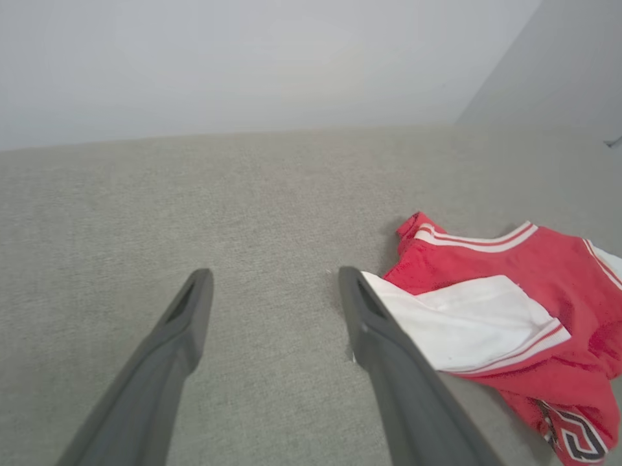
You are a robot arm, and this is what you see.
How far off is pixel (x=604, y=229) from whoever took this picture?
435 millimeters

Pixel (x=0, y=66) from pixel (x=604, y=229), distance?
788 millimeters

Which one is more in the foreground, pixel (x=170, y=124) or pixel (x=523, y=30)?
pixel (x=170, y=124)

